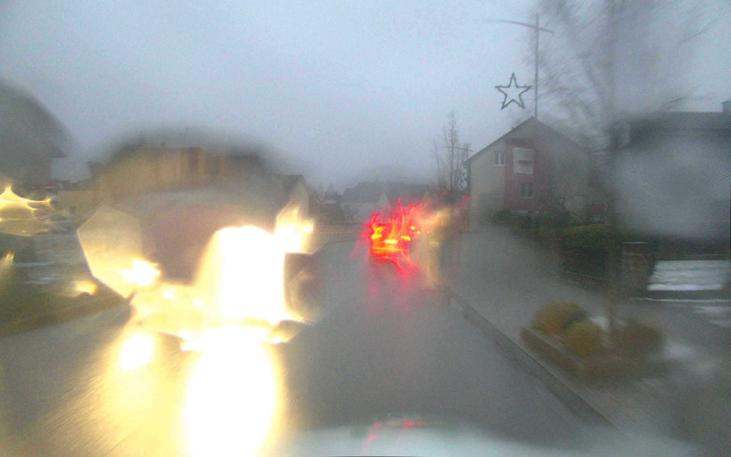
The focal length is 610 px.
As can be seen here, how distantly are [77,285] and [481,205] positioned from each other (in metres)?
44.9

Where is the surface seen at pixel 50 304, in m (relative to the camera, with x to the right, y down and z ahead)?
(-5.44, 1.28, 10.40)

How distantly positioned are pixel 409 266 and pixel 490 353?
1729cm

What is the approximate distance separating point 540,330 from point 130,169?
73.9m

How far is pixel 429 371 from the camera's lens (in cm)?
653

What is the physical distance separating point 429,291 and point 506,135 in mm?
42103

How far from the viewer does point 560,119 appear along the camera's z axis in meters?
6.84

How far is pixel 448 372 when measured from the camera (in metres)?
6.51

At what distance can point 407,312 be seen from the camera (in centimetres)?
1067

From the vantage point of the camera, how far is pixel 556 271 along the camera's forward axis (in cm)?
1902

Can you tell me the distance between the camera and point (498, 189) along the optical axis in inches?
2130

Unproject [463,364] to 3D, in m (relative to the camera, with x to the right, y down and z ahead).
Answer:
(1.04, 1.51, 6.96)

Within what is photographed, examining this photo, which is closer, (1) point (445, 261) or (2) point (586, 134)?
(2) point (586, 134)

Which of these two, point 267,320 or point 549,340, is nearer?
point 549,340

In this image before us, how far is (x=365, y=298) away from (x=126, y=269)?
21.6ft

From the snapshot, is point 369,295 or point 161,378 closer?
point 161,378

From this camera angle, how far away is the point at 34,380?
5888mm

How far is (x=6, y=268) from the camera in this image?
48.8 ft

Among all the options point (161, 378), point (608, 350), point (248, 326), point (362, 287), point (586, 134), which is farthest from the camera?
point (362, 287)

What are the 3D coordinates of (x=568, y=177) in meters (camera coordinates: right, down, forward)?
(16.77, -3.82, 52.33)

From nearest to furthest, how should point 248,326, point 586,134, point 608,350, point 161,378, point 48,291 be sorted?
point 161,378 < point 608,350 < point 586,134 < point 248,326 < point 48,291

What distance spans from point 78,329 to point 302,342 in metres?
3.25

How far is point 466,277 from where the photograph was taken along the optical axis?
18.1 metres
